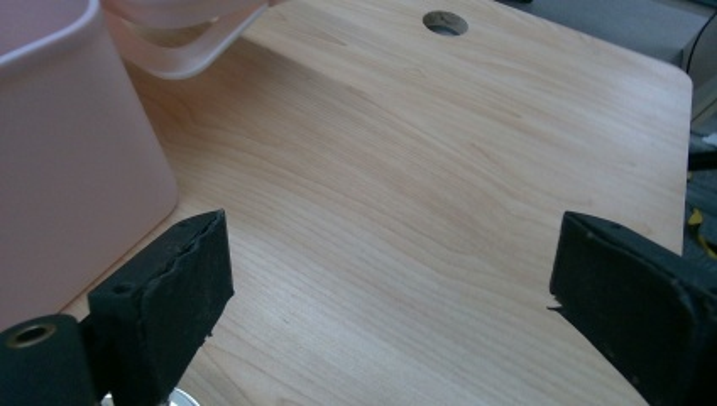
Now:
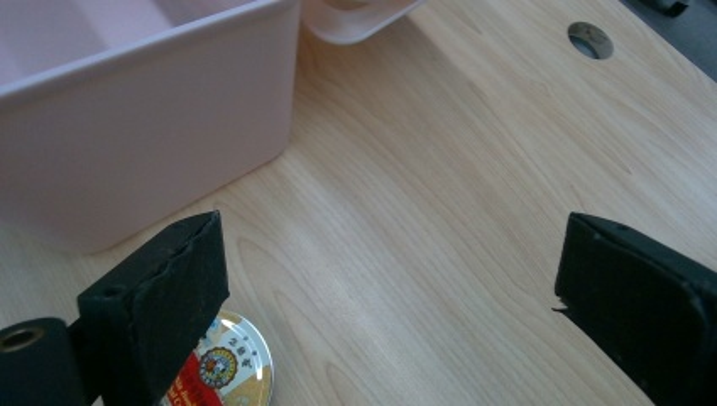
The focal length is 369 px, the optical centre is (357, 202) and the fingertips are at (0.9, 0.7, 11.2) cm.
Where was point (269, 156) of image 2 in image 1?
[163, 213]
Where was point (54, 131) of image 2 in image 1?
out of view
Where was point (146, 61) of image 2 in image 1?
out of view
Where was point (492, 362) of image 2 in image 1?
[454, 333]
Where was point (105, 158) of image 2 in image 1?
out of view
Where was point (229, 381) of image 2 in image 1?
out of view
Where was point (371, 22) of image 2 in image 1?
[210, 49]
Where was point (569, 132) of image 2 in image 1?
[453, 100]
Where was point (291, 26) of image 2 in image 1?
[109, 58]
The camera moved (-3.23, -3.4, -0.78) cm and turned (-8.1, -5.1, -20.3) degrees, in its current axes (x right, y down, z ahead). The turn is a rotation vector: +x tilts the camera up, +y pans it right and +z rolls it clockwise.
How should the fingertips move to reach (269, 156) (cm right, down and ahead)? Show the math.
Match in image 1: (163, 213)
Lens distortion: small
Without the rotation = (163, 213) rotated by (8.1, 5.1, 20.3) degrees = (216, 101)
Parallax in y = 101 − 156 = -55 px
Pixels from centre = 101 − 202 = -101 px
Depth = (focal length × move down − pixels from centre × move ahead) ÷ parallax = (369 × (-3.4) − (-101) × (-0.78)) ÷ (-55) = (-1254.6 − 78.78) ÷ (-55) = -1333.38 ÷ (-55) = 24.2 cm
Right of the camera = (x − centre x) × depth ÷ focal length = (269 − 357) × 24.2 ÷ 369 = -5.8 cm
Down from the camera = (y − centre y) × depth ÷ focal length = (156 − 202) × 24.2 ÷ 369 = -3.0 cm
Offset = (right, down, depth) − fingertips = (-5.8, -3.0, 24.2) − (0.9, 0.7, 11.2) = (-6.7, -3.7, 13.0) cm
Between the fingers? no
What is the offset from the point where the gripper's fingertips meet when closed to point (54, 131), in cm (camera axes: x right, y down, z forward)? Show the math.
Match in image 1: out of view, so can't triangulate
Depth by eye ≈ 12.0 cm
Right of the camera ≈ -10.0 cm
Down from the camera ≈ -2.4 cm
Offset = (right, down, depth) − fingertips = (-10.0, -2.4, 12.0) − (0.9, 0.7, 11.2) = (-10.9, -3.1, 0.8) cm
Between the fingers? no
